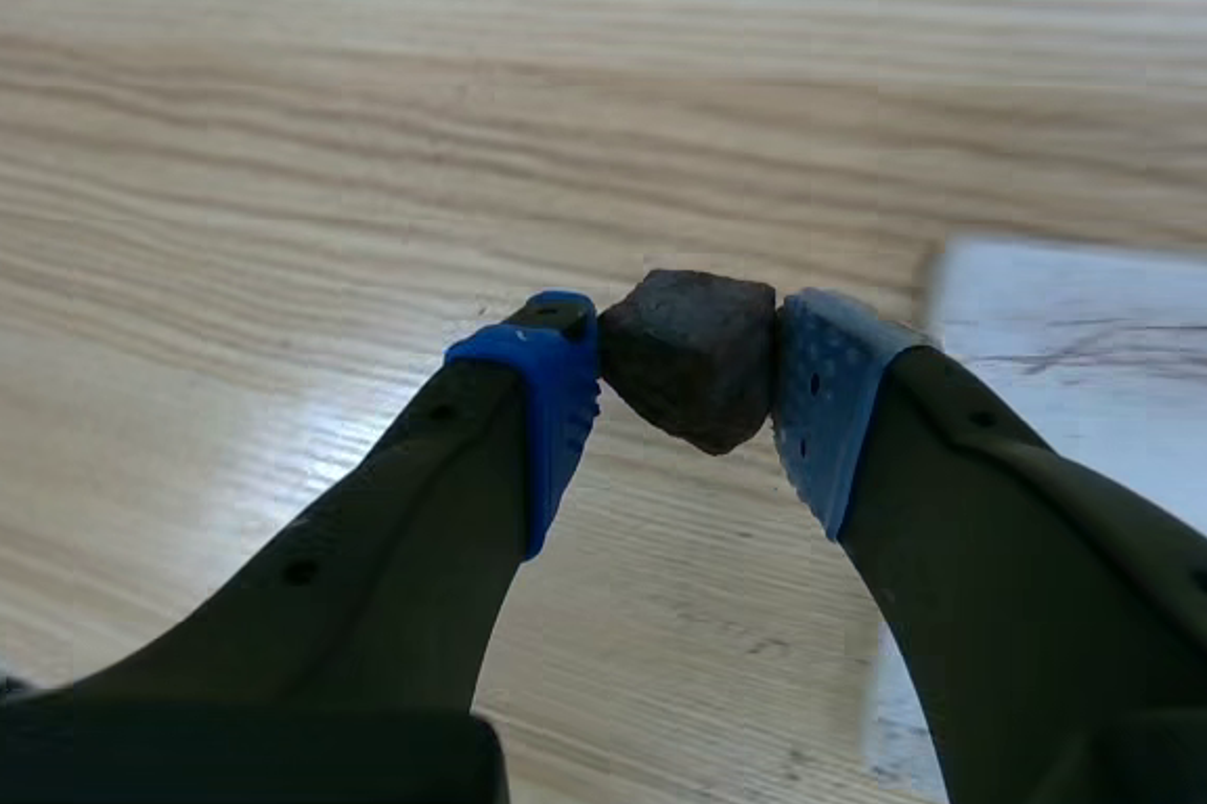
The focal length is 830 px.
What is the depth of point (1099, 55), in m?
0.124
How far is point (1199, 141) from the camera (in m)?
0.121
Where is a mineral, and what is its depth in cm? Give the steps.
Pixel: (690, 352)
Endpoints: (600, 357), (774, 366)
Apparent size = sqrt((774 - 600)^2 + (366 - 357)^2) = 174 px
Real size ≈ 2.9 cm
Depth = focal length * real size / apparent size = 830 * 2.9 / 174 = 13.8 cm
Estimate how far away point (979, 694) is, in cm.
9.3
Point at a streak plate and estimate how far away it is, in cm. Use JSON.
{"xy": [1115, 375], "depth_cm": 12.1}
